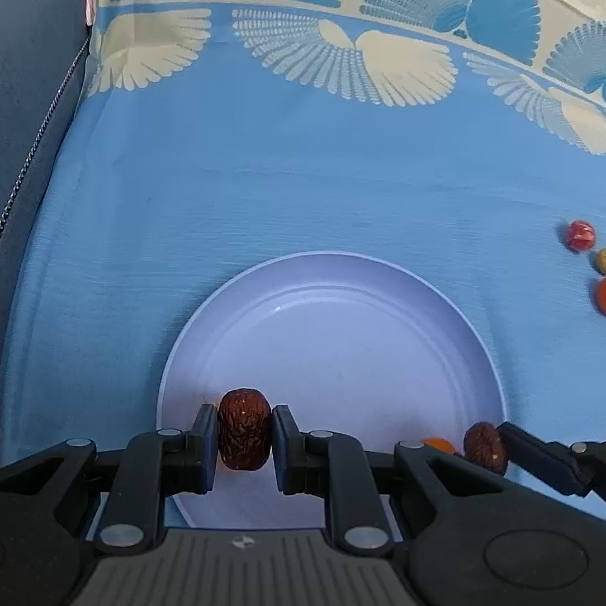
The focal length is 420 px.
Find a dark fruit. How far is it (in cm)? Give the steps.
Position in the image: (245, 410)
Opposite edges: (244, 388), (244, 470)
Size in pixels = 470 − 388 = 82 px
Actual size ≈ 3.0 cm
Distance = focal length × actual size / size in pixels = 420 × 3.0 / 82 = 15.4 cm
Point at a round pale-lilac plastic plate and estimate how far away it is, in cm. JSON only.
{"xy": [350, 340], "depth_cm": 24.9}
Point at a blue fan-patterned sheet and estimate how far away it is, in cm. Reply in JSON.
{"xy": [375, 98], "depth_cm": 37.3}
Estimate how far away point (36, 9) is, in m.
0.26
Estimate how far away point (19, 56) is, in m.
0.24
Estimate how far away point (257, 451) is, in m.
0.14
